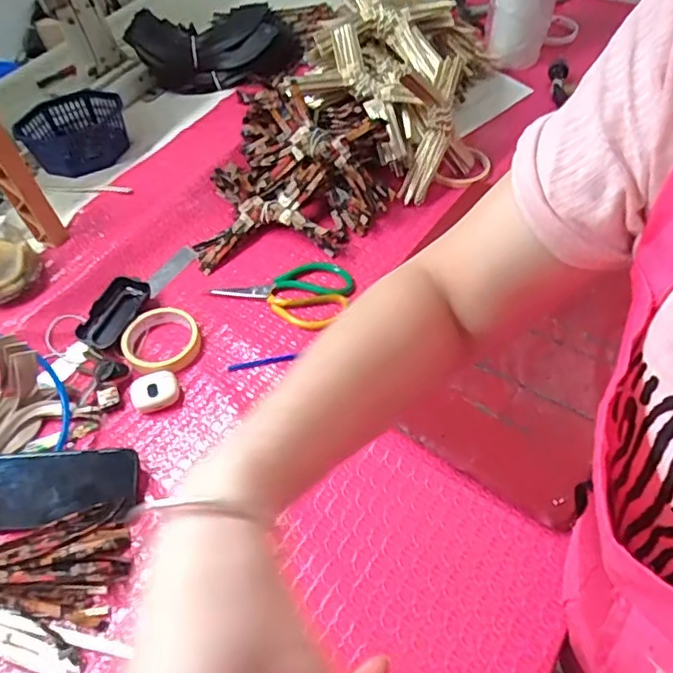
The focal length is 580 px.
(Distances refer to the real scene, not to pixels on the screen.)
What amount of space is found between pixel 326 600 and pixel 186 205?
1.858 ft

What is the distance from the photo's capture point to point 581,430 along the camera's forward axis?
0.593 m

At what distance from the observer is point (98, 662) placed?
1.682 ft

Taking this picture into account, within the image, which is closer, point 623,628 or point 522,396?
point 623,628

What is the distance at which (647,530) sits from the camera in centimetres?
26.0

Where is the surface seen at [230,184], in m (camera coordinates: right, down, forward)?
(-0.143, -0.204, 0.787)

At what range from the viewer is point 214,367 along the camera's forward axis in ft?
2.304

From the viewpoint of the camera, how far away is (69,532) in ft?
1.836

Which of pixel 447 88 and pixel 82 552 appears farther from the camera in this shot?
pixel 447 88

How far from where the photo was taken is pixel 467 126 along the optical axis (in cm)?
92.9

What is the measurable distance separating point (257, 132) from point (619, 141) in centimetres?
69.3

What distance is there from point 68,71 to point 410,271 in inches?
38.99

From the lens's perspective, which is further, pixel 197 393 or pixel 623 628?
pixel 197 393

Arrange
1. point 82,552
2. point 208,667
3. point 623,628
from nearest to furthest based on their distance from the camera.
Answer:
point 208,667, point 623,628, point 82,552

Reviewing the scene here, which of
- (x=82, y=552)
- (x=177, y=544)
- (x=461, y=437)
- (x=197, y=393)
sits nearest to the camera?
(x=177, y=544)

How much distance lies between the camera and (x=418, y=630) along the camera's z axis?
20.22 inches

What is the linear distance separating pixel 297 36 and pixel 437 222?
0.470m

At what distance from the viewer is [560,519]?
1.800 feet

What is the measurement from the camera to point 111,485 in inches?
23.53

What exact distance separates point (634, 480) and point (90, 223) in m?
0.760

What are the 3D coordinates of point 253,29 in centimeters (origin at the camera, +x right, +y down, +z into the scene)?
(-13.1, -48.6, 92.9)

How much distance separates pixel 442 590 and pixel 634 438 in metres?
0.336

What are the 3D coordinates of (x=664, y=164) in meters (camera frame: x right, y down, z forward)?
(0.129, -0.068, 0.229)
